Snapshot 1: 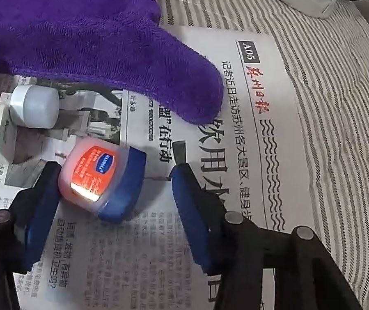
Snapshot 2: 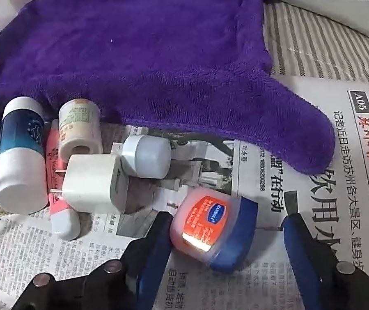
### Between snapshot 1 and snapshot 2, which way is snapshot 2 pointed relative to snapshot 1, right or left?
left

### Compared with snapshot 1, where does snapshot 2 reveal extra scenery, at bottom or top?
top

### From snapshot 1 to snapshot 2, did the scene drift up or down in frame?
down

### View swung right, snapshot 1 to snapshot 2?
no

